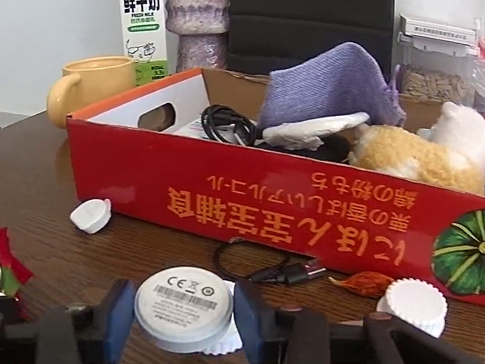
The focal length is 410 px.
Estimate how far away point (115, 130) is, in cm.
26.9
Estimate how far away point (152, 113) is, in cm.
38.9
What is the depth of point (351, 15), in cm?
51.1
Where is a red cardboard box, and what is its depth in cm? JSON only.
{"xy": [473, 246], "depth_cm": 18.5}
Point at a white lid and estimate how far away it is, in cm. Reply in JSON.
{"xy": [184, 305], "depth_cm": 13.2}
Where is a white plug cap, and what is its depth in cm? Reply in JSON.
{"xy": [92, 216], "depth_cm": 29.0}
